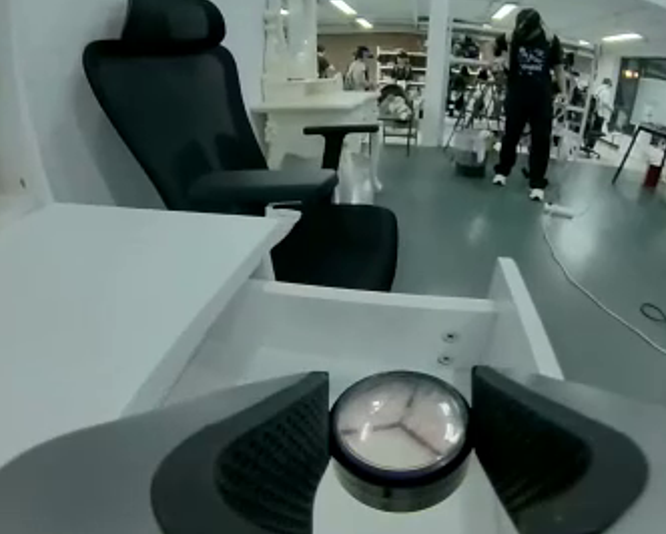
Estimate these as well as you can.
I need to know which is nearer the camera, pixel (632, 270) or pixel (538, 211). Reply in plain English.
Pixel (632, 270) is in front.
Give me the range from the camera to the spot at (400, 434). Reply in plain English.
Roughly 0.08 m from the viewpoint.
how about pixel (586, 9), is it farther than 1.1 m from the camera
Yes.
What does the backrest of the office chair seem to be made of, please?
Mesh fabric, it seems.
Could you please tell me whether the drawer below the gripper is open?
Yes, it is open.
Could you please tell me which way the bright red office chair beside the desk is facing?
The office chair beside the desk is actually black, not red.
